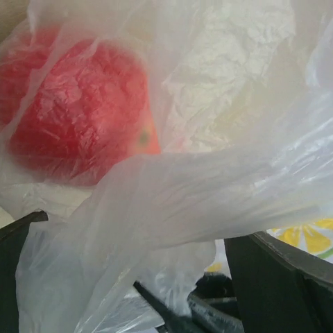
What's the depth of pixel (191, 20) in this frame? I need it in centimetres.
16.2 centimetres
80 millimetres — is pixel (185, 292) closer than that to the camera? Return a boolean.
false
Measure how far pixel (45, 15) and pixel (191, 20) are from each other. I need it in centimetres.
7.5 centimetres
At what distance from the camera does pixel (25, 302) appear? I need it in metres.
0.118 metres
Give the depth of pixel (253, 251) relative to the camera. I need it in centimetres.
10.9 centimetres
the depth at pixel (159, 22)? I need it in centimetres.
15.6 centimetres
